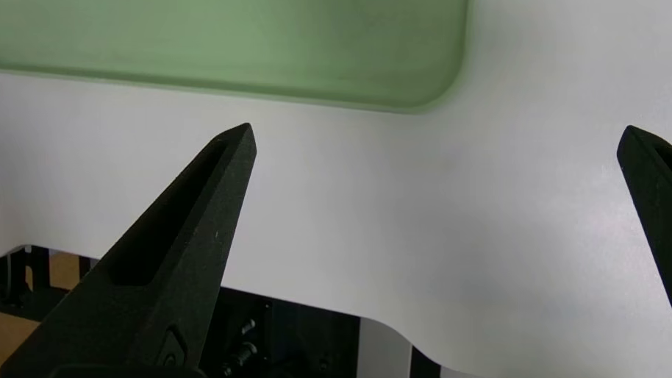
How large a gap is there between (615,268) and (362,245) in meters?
0.153

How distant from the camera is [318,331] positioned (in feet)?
1.582

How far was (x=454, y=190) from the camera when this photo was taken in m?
0.284

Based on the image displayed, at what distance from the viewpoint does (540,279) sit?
0.904ft

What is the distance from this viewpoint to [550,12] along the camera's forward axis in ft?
0.808

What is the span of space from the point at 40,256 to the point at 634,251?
0.607 m

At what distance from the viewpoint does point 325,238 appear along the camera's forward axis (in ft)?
1.058

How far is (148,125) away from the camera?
354mm

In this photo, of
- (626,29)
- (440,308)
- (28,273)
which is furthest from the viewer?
(28,273)

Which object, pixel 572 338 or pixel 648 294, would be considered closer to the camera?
pixel 648 294

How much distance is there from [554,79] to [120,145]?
0.300 metres

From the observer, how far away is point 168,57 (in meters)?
0.336

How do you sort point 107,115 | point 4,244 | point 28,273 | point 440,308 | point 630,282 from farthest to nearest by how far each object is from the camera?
1. point 28,273
2. point 4,244
3. point 107,115
4. point 440,308
5. point 630,282

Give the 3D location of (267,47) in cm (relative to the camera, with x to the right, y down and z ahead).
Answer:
(-4.3, -9.0, 30.8)

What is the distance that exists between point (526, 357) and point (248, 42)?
26.6 cm

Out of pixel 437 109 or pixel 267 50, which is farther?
pixel 267 50

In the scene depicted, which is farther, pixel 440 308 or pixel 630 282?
pixel 440 308

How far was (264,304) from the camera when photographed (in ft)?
1.628

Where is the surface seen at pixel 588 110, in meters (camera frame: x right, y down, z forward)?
(0.140, -0.043, 0.248)

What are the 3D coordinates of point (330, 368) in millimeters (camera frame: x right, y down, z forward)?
(-4, 178, 487)

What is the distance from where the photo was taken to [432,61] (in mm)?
273

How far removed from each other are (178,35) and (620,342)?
33.9cm

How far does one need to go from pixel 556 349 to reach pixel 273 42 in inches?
10.22
